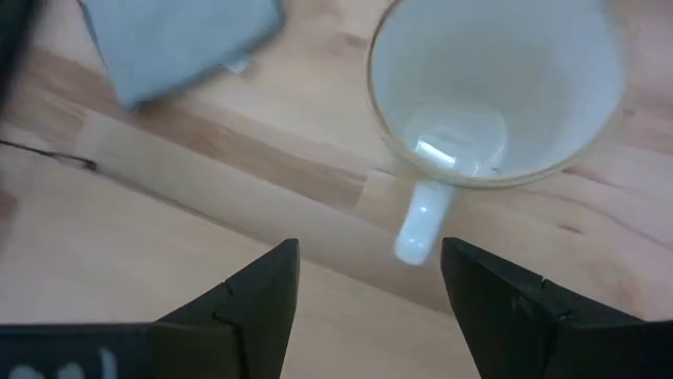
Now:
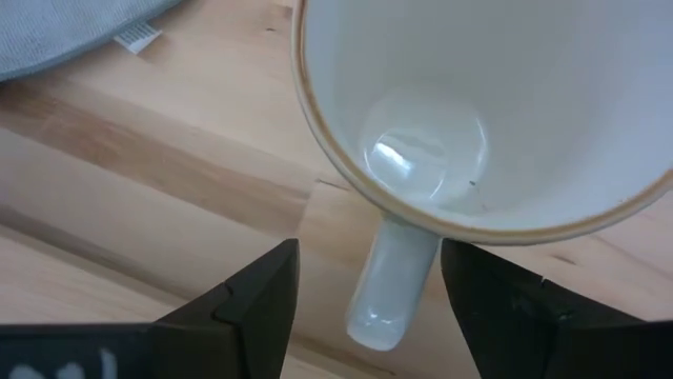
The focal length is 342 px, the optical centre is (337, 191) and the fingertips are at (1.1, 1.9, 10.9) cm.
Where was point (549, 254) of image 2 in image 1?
[558, 225]
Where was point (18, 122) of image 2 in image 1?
[155, 126]
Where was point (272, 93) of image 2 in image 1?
[340, 103]
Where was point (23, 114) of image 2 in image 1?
[159, 120]
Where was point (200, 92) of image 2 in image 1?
[284, 103]
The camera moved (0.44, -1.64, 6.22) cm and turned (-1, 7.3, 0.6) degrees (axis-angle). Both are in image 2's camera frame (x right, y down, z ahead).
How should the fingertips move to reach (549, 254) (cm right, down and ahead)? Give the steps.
In image 1: (558, 225)
Lens distortion: small
Without the rotation = (558, 225) rotated by (1, -7.3, -0.6) degrees = (501, 215)
Parallax in x = 501 - 549 = -48 px
Pixels from centre = 501 - 337 = 164 px
Depth = (focal length × move right - pixels from centre × move ahead) / parallax = (342 × 0.44 - 164 × 6.22) / (-48) = (150.48 - 1020.08) / (-48) = -869.6 / (-48) = 18.1 cm
Right of the camera = (x - centre x) × depth / focal length = (549 - 337) × 18.1 / 342 = 11.2 cm
Down from the camera = (y - centre y) × depth / focal length = (254 - 191) × 18.1 / 342 = 3.3 cm
From the fingertips = (right, down, depth) - fingertips = (11.2, 3.3, 18.1) - (1.1, 1.9, 10.9) = (10.1, 1.4, 7.2) cm
Is that point where the fingertips would close? no
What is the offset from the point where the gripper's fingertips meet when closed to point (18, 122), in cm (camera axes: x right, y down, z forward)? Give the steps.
In image 1: (155, 126)
Lens distortion: small
Without the rotation = (155, 126) rotated by (1, -7.3, -0.6) degrees = (93, 116)
Parallax in x = 93 - 18 = 75 px
Pixels from centre = 93 - 337 = -244 px
Depth = (focal length × move right - pixels from centre × move ahead) / parallax = (342 × 0.44 - (-244) × 6.22) / 75 = (150.48 - (-1517.68)) / 75 = 1668.16 / 75 = 22.2 cm
Right of the camera ≈ -21.0 cm
Down from the camera ≈ -4.5 cm
From the fingertips = (right, down, depth) - fingertips = (-21.0, -4.5, 22.2) - (1.1, 1.9, 10.9) = (-22.1, -6.4, 11.3) cm
Is that point where the fingertips would close? no
